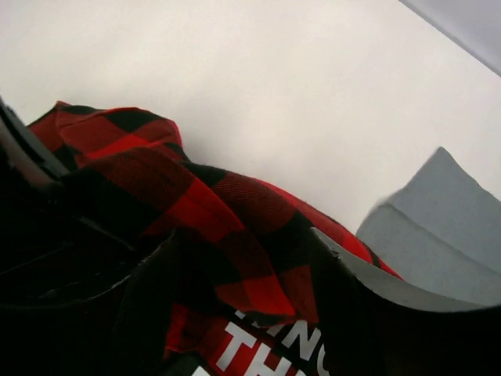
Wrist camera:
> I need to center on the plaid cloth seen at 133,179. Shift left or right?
left
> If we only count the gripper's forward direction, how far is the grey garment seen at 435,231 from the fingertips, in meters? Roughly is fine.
0.12
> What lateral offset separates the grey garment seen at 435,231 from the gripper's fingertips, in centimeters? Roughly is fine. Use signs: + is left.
-23
